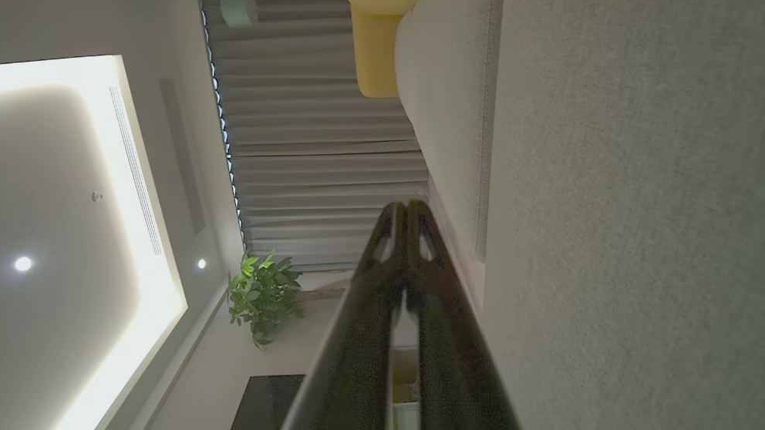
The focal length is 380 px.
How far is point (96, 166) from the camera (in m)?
2.408
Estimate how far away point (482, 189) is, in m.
0.626
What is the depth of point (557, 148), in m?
0.228
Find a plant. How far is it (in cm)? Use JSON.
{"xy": [263, 288], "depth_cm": 335.6}
